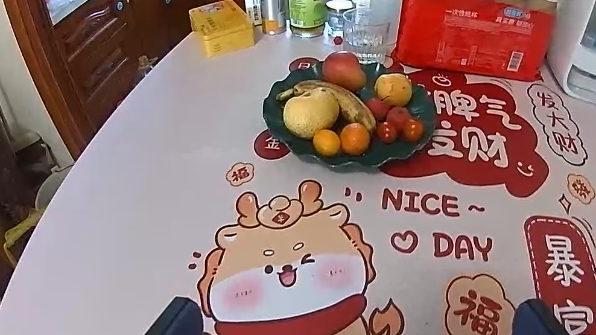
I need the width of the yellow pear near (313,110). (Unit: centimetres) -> ~7.2 cm
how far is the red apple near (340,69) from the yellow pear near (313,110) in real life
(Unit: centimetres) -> ~10.5 cm
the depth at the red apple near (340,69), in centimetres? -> ~51.3 cm
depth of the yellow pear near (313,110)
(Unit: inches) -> ~17.7 in
